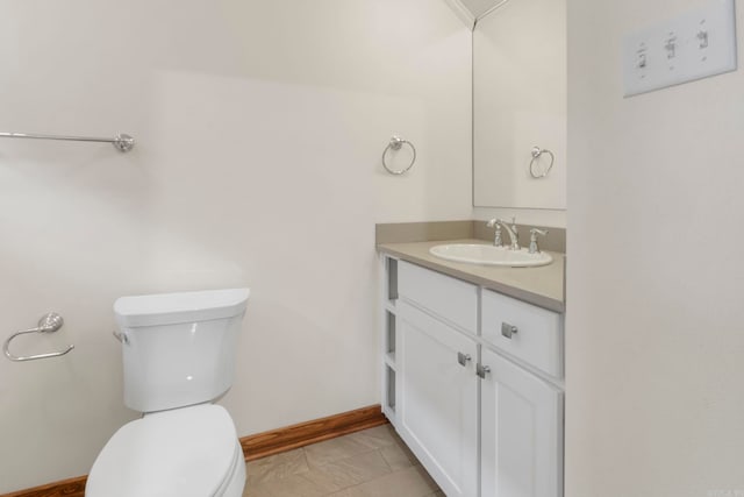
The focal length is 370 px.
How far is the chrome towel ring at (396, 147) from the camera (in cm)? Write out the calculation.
Edges: (397, 136), (397, 175)
True span ≈ 18.9 cm
Span in the image = 175 - 136 = 39 px
Distance = focal length * true span / span in the image = 370 * 18.9 / 39 = 179.3 cm
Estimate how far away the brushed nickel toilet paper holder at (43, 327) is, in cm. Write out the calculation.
Edges: (2, 347), (63, 322)
True span ≈ 22.9 cm
Span in the image = sqrt((63 - 2)^2 + (347 - 322)^2) = 66 px
Distance = focal length * true span / span in the image = 370 * 22.9 / 66 = 128.4 cm
